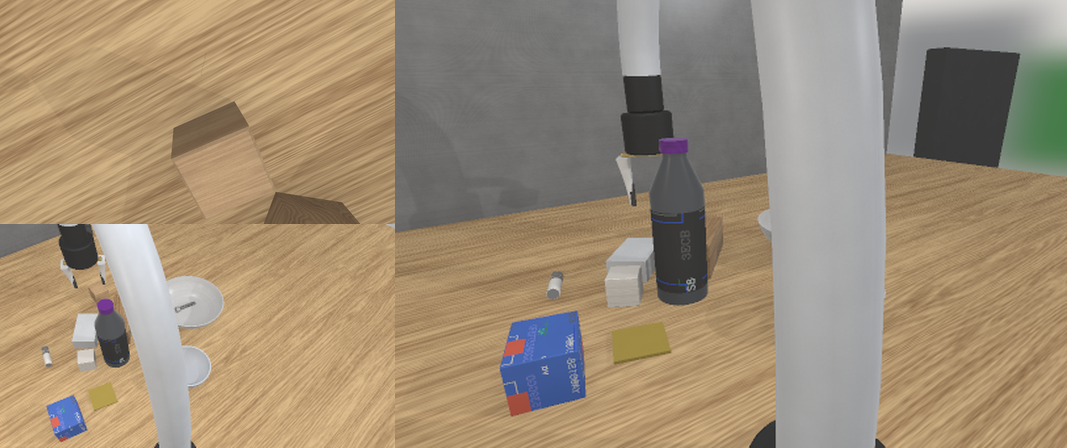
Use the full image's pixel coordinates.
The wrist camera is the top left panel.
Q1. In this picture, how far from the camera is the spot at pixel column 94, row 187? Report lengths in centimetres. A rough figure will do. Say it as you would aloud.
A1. Sixteen centimetres.

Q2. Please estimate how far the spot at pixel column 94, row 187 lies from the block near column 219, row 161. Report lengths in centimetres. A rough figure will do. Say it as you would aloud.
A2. Nine centimetres.

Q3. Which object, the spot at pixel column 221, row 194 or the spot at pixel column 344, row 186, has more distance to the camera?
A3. The spot at pixel column 344, row 186.

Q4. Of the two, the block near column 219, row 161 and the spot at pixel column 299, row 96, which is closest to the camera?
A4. The block near column 219, row 161.

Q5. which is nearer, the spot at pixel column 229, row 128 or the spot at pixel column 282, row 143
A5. The spot at pixel column 229, row 128.

